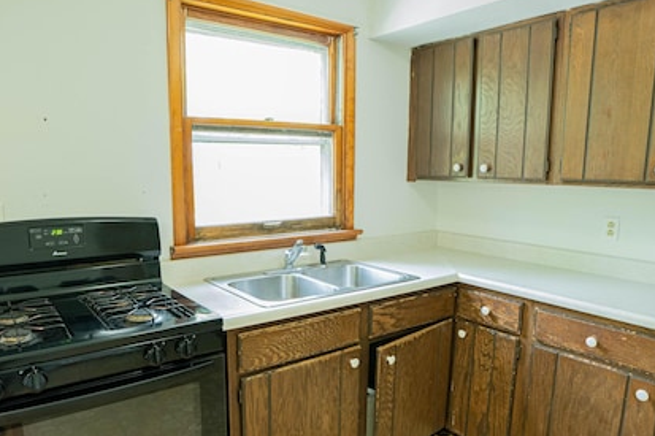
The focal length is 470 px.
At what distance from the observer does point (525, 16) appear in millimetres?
2282

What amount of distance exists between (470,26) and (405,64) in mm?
485

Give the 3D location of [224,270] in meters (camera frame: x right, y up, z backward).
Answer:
(-0.49, -0.25, -2.21)

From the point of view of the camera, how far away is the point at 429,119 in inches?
110

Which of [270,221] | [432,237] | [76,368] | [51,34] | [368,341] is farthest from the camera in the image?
[432,237]

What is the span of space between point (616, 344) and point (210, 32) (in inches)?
83.9

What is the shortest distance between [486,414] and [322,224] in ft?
4.10

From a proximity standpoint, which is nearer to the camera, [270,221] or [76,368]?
[76,368]

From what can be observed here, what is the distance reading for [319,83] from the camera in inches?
104

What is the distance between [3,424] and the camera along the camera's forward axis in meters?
1.13

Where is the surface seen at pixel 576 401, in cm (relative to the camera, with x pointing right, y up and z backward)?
(100, -75, -194)

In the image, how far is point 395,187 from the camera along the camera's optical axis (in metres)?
2.89

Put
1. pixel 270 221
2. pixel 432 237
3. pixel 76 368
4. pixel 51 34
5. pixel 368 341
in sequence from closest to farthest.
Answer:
pixel 76 368, pixel 51 34, pixel 368 341, pixel 270 221, pixel 432 237

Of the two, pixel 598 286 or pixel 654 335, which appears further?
pixel 598 286

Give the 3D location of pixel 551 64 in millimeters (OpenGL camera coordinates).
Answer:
(997, 686, -2229)

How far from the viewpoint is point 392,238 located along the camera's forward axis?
2892 millimetres

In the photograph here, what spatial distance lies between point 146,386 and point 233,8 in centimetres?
165

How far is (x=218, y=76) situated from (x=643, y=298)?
6.74ft

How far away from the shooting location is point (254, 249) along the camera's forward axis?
90.2 inches

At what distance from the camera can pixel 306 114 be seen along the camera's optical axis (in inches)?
101

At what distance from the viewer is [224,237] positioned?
226 centimetres

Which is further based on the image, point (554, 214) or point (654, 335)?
point (554, 214)

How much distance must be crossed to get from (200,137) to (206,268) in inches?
24.0
